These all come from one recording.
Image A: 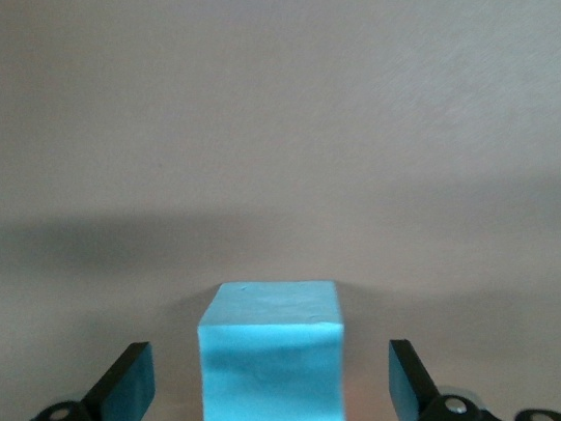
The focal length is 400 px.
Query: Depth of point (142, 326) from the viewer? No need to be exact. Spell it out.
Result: Two hundred thirty-four millimetres
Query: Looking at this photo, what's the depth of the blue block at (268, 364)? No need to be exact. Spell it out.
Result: One hundred sixty-five millimetres
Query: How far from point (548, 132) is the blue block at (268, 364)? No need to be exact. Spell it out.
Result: One hundred eighty-four millimetres
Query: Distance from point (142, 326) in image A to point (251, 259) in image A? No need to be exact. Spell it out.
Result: Seventy-five millimetres
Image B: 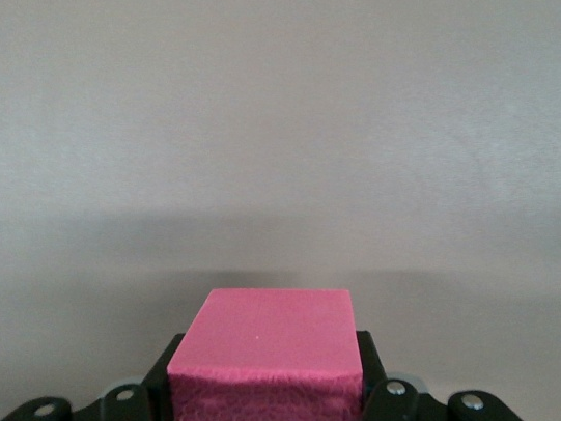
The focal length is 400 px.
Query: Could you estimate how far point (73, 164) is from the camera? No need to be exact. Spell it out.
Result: Three hundred one millimetres
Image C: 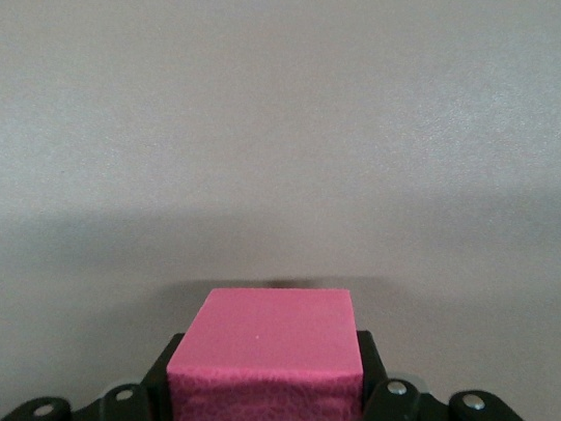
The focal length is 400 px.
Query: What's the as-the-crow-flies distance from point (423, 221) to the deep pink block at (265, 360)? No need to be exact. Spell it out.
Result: One hundred thirty millimetres
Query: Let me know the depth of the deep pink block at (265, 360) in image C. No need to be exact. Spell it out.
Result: One hundred twenty-three millimetres
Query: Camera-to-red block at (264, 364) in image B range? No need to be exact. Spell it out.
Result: One hundred twenty-one millimetres
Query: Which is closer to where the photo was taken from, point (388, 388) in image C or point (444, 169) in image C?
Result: Point (388, 388) in image C
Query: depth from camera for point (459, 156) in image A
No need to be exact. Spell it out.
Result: Two hundred nine millimetres
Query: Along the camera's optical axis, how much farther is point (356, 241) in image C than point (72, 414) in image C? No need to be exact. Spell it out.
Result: One hundred eight millimetres
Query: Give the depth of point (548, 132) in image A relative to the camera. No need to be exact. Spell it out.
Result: Two hundred four millimetres
